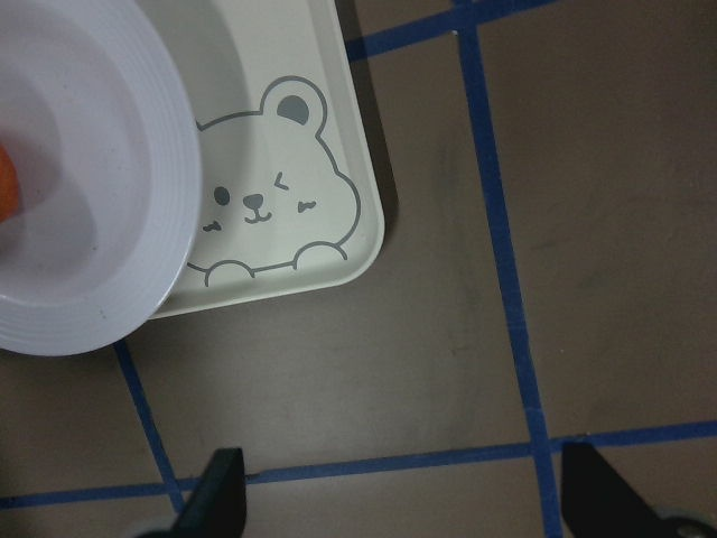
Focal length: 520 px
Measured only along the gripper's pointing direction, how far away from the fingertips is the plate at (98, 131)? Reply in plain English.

14 centimeters or so.

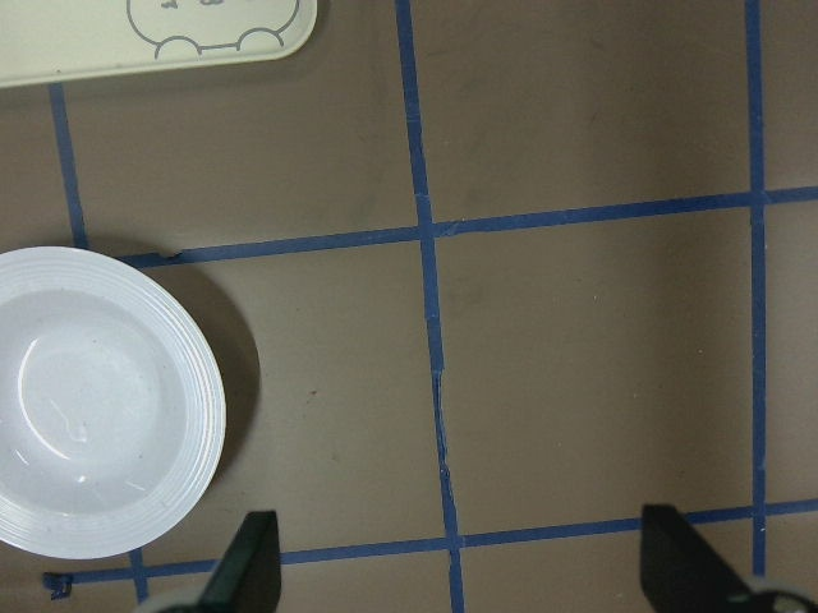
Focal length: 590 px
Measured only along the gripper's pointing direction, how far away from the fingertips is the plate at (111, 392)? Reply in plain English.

27 centimeters or so.

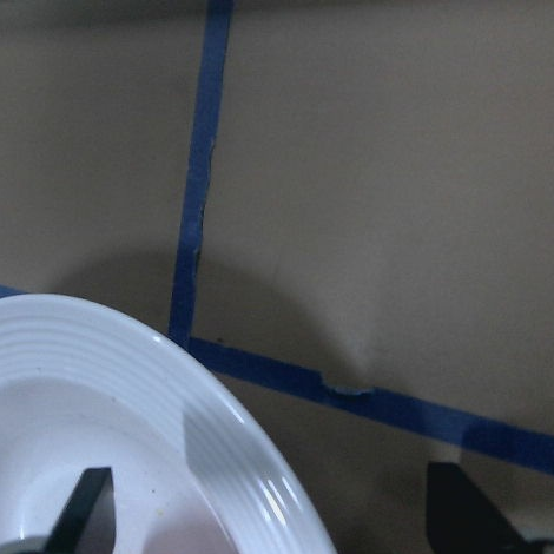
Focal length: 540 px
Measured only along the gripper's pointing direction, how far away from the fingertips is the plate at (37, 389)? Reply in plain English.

4 centimeters or so.

